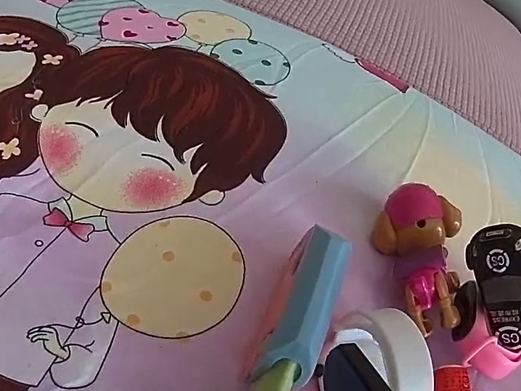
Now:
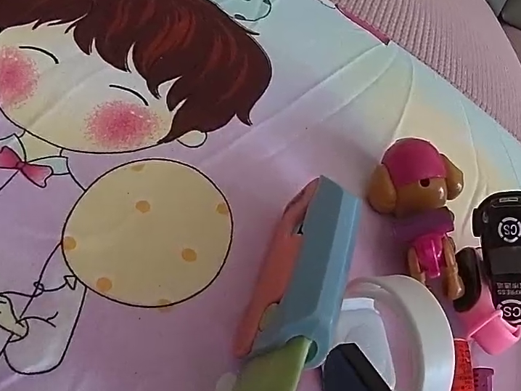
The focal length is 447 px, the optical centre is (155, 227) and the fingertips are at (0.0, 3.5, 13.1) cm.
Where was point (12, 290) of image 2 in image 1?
[58, 323]
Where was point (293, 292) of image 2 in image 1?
[282, 323]
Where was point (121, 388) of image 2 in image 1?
out of view
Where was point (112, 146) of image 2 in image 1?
[143, 206]
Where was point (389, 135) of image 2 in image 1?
[398, 181]
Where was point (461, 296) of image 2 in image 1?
[457, 326]
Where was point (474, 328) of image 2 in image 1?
[468, 354]
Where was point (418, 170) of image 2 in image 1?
[415, 213]
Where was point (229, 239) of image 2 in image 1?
[241, 282]
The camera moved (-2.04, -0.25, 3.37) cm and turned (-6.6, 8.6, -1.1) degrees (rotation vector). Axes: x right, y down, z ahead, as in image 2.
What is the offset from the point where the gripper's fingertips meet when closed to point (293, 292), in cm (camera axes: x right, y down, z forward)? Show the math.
Match in image 1: (282, 323)
Lens distortion: small
Without the rotation = (282, 323) rotated by (6.6, -8.6, 1.1) degrees = (209, 270)
Shift in x = 209 − 293 = -84 px
Pixels from centre = 209 − 155 = 54 px
Depth = (focal length × move right − pixels from centre × move ahead) / shift = (447 × (-2.04) − 54 × 3.37) / (-84) = (-911.88 − 181.98) / (-84) = -1093.86 / (-84) = 13.0 cm
Right of the camera ≈ 4.2 cm
Down from the camera ≈ 2.0 cm
Offset = (right, down, depth) − fingertips = (4.2, 2.0, 13.0) − (0.0, 3.5, 13.1) = (4.2, -1.5, -0.1) cm
If I closed now, would that point be between the fingertips? maybe
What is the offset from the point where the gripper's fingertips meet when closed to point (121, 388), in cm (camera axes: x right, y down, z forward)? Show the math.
Match in image 1: out of view, so can't triangulate
Depth ≈ 13.6 cm
Right of the camera ≈ -1.1 cm
Down from the camera ≈ 5.1 cm
Offset = (right, down, depth) − fingertips = (-1.1, 5.1, 13.6) − (0.0, 3.5, 13.1) = (-1.1, 1.6, 0.5) cm
If I closed now, would that point be between the fingertips? maybe
